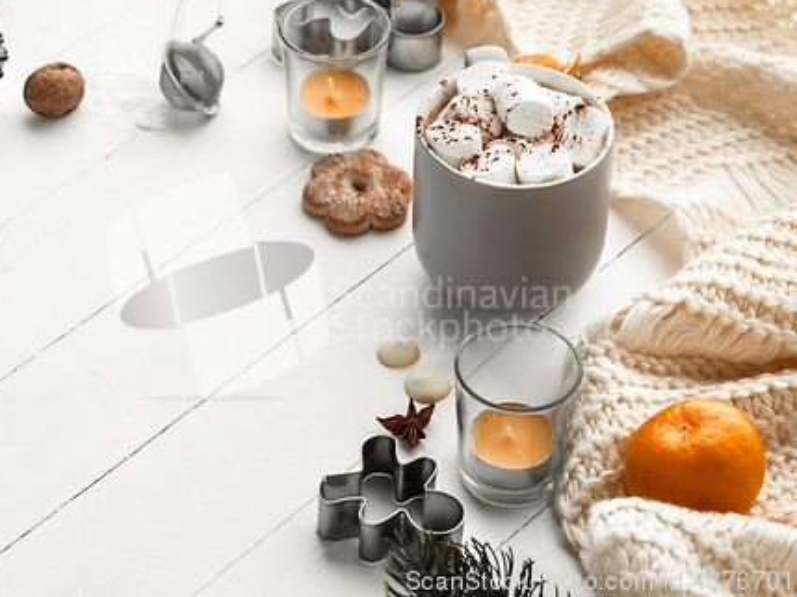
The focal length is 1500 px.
the white ceramic mug_width (centimetres) = 9.0
the gingerbread cookie breadth (centimetres) = 5.5
the glass candle holder at (x=515, y=411) maximum length (centimetres) = 7.8
more distant of the metal cookie cutter at (x=405, y=495) / the gingerbread cookie = gingerbread cookie
the glass candle holder at (x=515, y=411) est. width (centimetres) = 5.0
true width of the metal cookie cutter at (x=405, y=495) (centimetres) = 5.9
